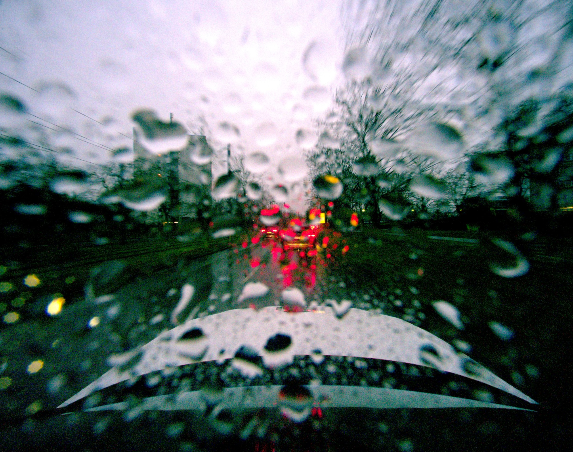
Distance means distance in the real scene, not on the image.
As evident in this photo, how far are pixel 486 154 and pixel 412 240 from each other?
10.3 meters

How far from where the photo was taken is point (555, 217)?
56.5 feet

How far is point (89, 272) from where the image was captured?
259 inches

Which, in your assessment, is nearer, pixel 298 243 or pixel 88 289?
pixel 88 289

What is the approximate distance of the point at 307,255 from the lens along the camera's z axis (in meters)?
10.2

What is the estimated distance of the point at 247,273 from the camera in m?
6.86

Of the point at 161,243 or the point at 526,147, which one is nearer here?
the point at 526,147

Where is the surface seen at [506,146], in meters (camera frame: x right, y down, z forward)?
(4.88, -1.75, 4.85)

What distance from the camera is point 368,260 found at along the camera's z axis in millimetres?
8197

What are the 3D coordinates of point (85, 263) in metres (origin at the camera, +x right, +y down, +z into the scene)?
(-8.48, 1.57, 8.88)

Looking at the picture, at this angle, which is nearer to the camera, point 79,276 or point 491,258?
point 79,276

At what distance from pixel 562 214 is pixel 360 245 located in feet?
55.4

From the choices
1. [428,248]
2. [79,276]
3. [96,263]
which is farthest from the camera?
[428,248]

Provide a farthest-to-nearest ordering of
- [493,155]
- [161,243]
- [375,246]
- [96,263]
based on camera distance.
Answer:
[161,243] > [375,246] > [96,263] > [493,155]

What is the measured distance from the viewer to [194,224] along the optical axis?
56.9 metres

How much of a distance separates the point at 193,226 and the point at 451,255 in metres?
54.3

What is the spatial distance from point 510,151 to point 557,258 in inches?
210

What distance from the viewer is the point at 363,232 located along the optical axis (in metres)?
33.0

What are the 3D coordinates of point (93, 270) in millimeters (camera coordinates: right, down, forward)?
(-6315, 1464, 6885)

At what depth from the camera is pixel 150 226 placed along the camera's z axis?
3937 centimetres

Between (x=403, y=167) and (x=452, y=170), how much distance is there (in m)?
23.8

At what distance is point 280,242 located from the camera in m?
10.2

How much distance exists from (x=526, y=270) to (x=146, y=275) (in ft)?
34.8
